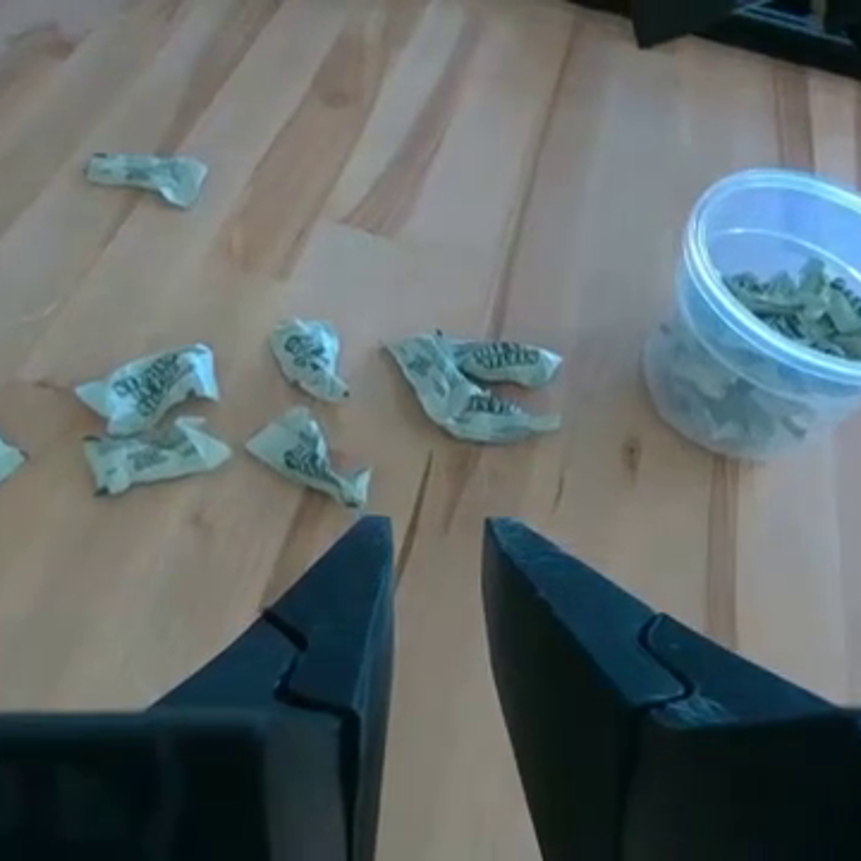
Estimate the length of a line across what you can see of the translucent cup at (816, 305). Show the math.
Actual size ≈ 11.4 cm
Endpoints: (763, 458), (856, 194)
Size in the image = √((856 − 763)² + (458 − 194)²) = 280 px
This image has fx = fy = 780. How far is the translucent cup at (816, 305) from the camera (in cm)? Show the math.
Depth = focal length × actual size / size in the image = 780 × 11.4 / 280 = 31.8 cm
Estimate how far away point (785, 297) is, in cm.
32.1
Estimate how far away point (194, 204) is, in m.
0.389
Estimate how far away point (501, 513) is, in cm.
31.1
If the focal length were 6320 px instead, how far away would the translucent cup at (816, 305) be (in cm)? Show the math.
Depth = focal length × actual size / size in the image = 6320 × 11.4 / 280 = 257.3 cm
